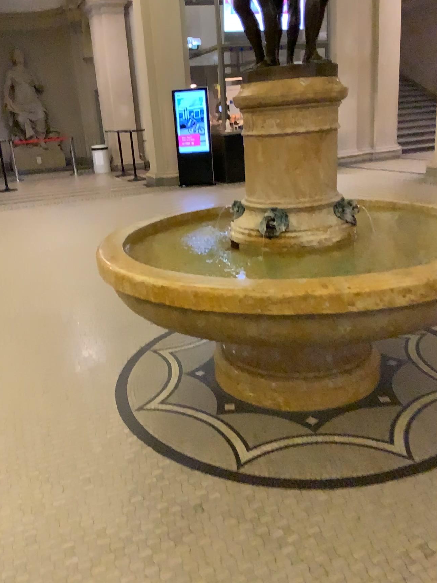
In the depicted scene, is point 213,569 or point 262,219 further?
point 262,219

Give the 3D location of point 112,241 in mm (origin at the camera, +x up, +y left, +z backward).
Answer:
(247, 529, -2662)

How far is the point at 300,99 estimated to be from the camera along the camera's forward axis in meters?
2.34

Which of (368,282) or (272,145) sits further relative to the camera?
(272,145)

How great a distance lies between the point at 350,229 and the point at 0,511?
1.93 meters

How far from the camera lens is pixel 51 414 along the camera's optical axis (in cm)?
271

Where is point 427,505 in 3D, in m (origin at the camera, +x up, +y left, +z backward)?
(-0.76, -0.74, -1.95)

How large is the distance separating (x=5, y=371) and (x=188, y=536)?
6.00ft

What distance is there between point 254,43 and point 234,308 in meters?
1.32

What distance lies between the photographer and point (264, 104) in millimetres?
2362

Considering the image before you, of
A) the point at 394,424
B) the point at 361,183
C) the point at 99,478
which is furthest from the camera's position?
the point at 361,183

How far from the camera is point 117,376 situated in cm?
274

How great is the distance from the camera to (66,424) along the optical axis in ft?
8.56

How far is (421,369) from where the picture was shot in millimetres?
2731

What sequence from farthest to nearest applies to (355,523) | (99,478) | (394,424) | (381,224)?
(381,224)
(394,424)
(99,478)
(355,523)

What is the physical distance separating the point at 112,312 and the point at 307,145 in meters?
2.12

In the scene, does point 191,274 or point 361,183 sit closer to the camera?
point 191,274

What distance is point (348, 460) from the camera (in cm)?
222

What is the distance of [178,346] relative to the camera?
127 inches

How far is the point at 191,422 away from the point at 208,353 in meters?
0.68

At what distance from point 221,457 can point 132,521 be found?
473 millimetres

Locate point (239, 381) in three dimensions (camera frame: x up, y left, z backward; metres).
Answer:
(-0.45, -0.10, -2.69)

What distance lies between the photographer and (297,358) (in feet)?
8.71
